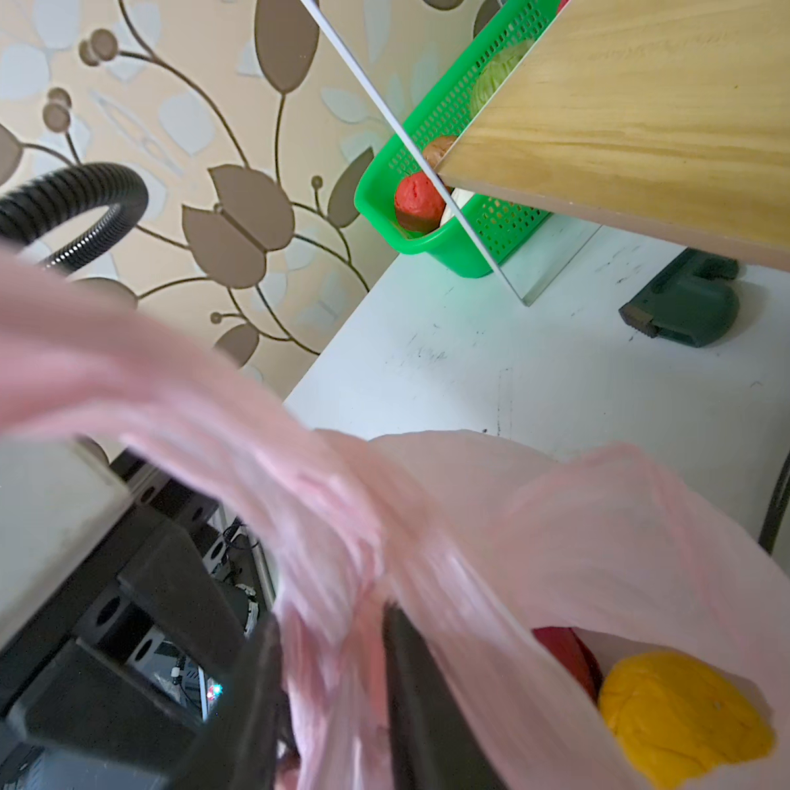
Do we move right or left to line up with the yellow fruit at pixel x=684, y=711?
Right
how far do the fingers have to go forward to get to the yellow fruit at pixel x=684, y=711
4.2cm
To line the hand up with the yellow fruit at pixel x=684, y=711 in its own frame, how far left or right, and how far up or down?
Right 14.4cm, down 10.6cm
